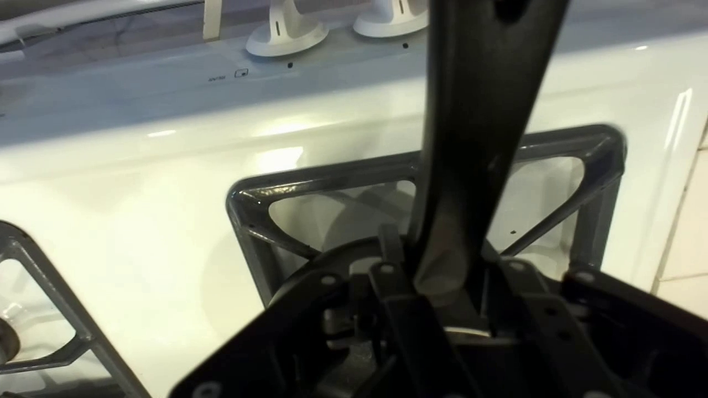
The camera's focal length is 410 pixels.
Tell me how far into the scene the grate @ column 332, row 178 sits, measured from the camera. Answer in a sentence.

The camera sees the grate @ column 332, row 178 at a depth of 0.270 meters.

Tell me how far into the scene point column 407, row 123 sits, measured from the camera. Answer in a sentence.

The camera sees point column 407, row 123 at a depth of 0.253 meters.

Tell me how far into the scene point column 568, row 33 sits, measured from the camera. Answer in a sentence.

The camera sees point column 568, row 33 at a depth of 0.245 meters.

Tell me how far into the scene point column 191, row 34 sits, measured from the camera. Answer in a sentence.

The camera sees point column 191, row 34 at a depth of 0.348 meters.

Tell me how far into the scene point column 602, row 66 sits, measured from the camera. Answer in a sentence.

The camera sees point column 602, row 66 at a depth of 0.230 meters.

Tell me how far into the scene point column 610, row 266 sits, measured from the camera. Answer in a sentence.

The camera sees point column 610, row 266 at a depth of 0.308 meters.

